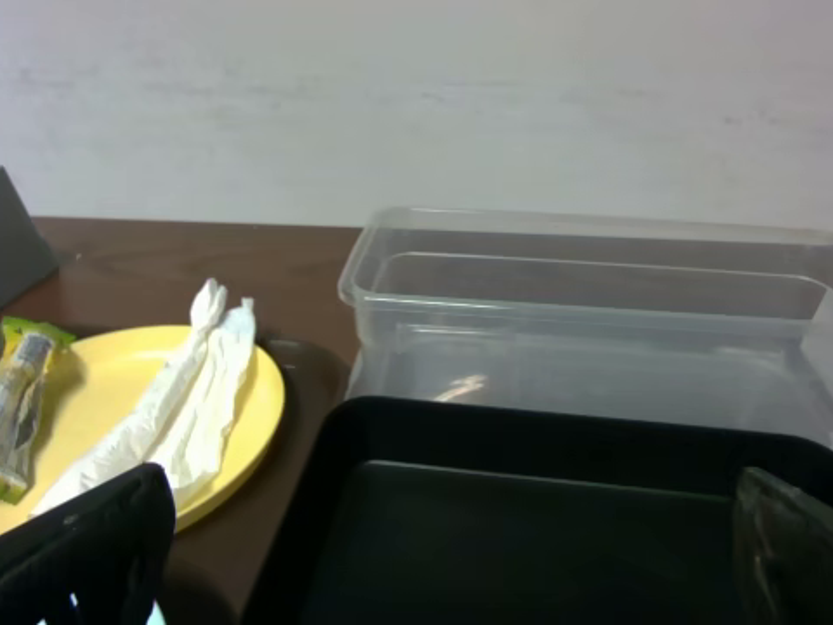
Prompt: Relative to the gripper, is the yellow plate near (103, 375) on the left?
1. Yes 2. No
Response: 1. Yes

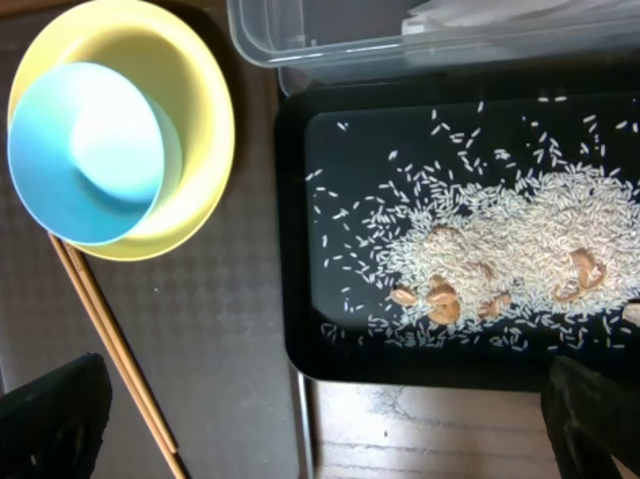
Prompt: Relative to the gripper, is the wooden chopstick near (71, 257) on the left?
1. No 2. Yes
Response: 2. Yes

